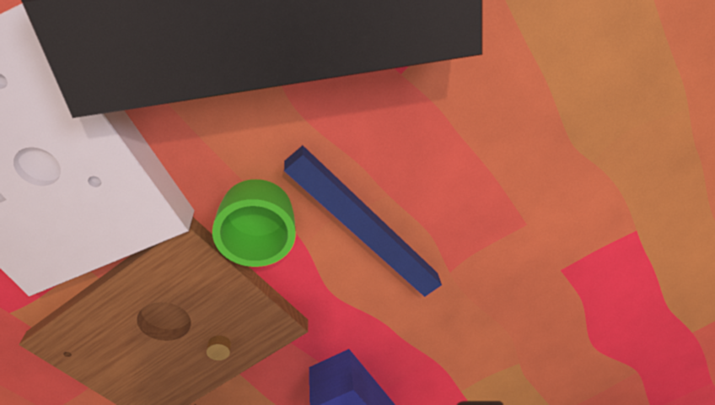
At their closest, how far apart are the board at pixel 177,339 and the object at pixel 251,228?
0.3 in
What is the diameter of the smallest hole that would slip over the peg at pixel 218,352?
0.5 in
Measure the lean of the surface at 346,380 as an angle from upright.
0 deg
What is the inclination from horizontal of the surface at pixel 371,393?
90 deg
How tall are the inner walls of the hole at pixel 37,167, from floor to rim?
0.2 in
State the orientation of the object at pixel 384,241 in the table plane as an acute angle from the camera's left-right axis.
49 deg
